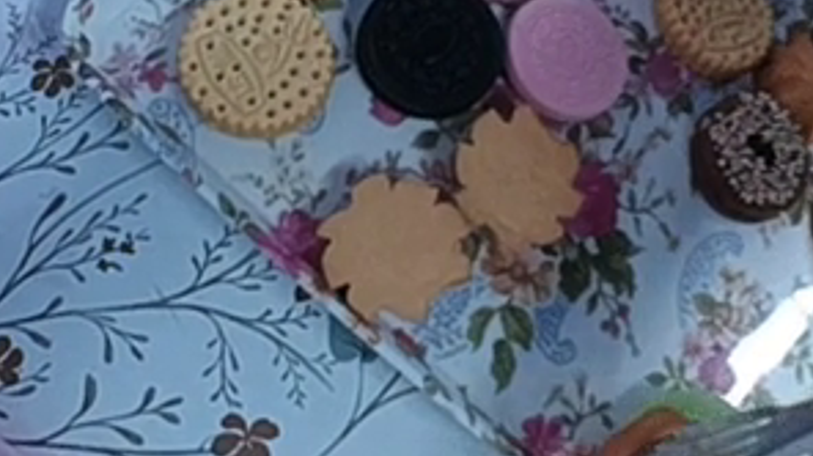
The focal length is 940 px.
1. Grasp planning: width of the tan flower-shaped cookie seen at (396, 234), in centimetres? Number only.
3.9
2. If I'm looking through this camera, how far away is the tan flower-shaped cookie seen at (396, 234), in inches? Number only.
10.6
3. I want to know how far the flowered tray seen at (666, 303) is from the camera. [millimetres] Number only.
294
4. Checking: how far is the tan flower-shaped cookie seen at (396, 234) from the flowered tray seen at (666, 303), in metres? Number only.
0.097
